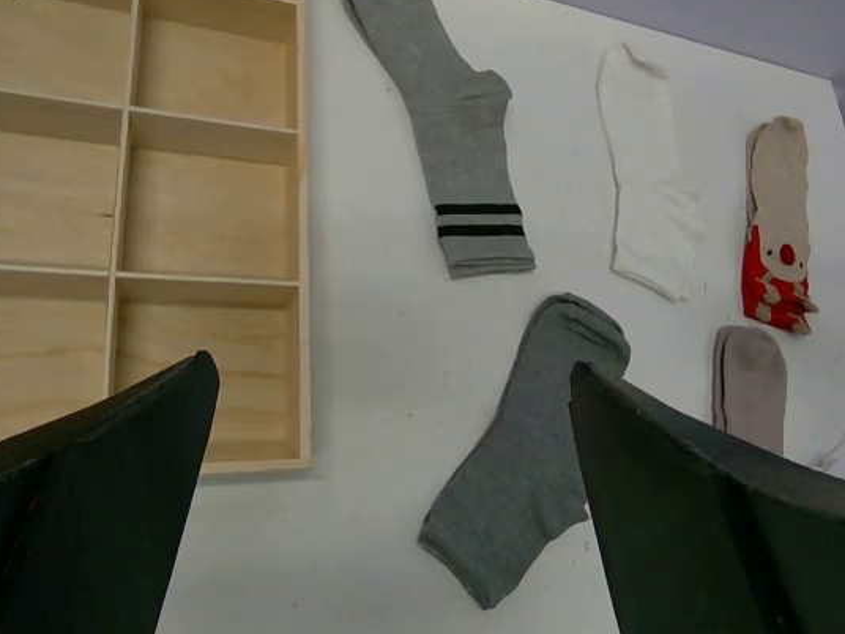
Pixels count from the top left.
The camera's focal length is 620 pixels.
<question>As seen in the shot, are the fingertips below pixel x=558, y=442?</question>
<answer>no</answer>
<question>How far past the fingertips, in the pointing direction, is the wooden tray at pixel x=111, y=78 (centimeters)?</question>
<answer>approx. 31 centimeters</answer>
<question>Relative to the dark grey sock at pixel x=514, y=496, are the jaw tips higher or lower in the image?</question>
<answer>higher</answer>
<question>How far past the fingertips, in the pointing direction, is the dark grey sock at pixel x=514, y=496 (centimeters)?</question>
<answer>approx. 10 centimeters</answer>
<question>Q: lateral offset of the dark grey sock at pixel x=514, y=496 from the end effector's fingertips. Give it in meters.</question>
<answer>right 0.08 meters</answer>
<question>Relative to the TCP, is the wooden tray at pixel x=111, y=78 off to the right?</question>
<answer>no</answer>
